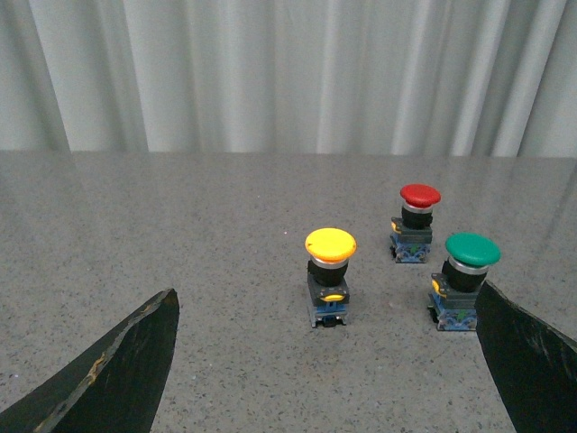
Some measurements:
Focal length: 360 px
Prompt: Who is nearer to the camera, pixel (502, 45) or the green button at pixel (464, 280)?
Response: green button at pixel (464, 280)

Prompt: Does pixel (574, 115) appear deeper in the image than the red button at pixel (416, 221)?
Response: Yes

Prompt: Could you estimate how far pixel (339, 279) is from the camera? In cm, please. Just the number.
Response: 28.3

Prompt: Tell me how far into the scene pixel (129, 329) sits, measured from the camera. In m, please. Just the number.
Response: 0.078

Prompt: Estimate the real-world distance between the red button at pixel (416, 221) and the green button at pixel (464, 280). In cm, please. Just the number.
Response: 9.3

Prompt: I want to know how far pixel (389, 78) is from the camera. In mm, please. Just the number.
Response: 636

